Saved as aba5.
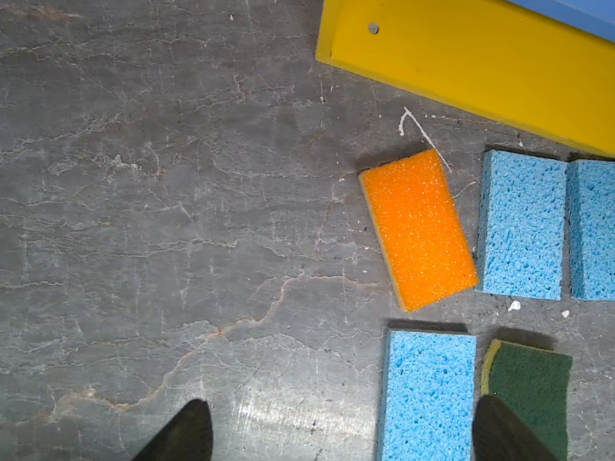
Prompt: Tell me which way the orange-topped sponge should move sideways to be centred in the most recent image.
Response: left

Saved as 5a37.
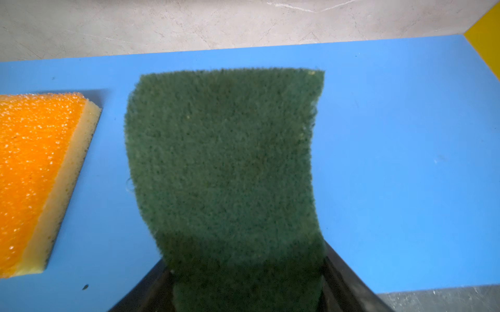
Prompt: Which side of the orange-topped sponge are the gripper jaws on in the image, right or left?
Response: right

